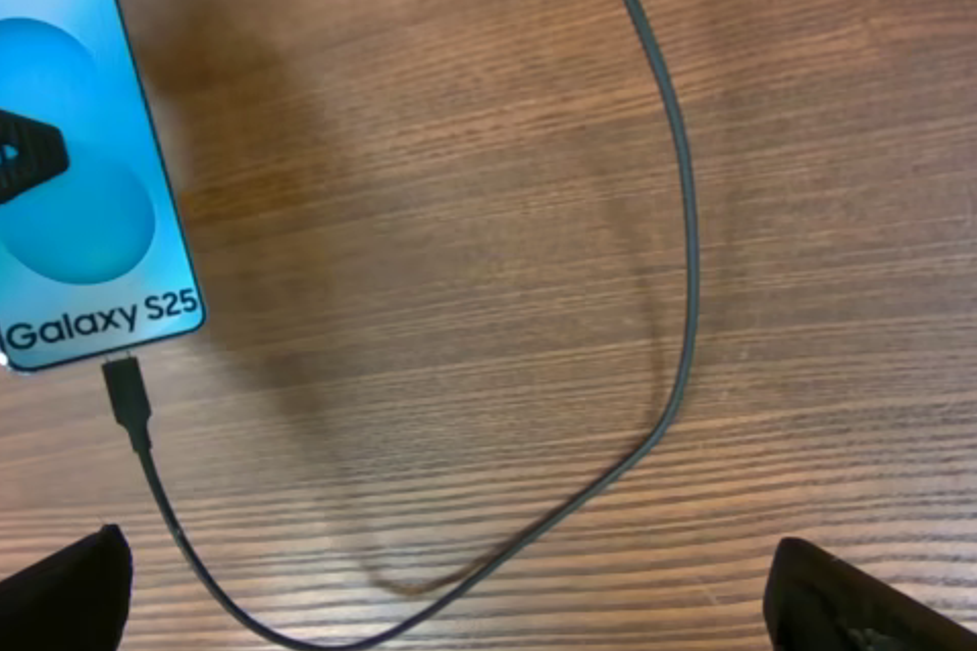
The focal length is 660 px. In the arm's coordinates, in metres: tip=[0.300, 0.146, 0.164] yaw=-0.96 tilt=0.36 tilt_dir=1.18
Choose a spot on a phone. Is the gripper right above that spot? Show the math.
Phone: at (13, 23)
Spot straight below the gripper: (537, 358)
Error right in the image ≈ -0.170 m
Error up in the image ≈ 0.118 m
Image right, in the arm's axes = (cos(yaw), sin(yaw)) = (cos(-0.96), sin(-0.96)) = (0.574, -0.819)
Image up, in the arm's axes = (-sin(yaw), cos(yaw)) = (0.819, 0.574)
Move = error right × image right + error up × image up = -0.170 × (0.574, -0.819) + 0.118 × (0.819, 0.574) = (-0.001, 0.207) m
New position = tip + move = (0.300, 0.146) + (-0.001, 0.207) = (0.299, 0.353) m
Distance to move = √((-0.001)² + 0.207²) = 0.207 m
Lined up (within 0.02 m)? 0.207 ≥ 0.02, so no
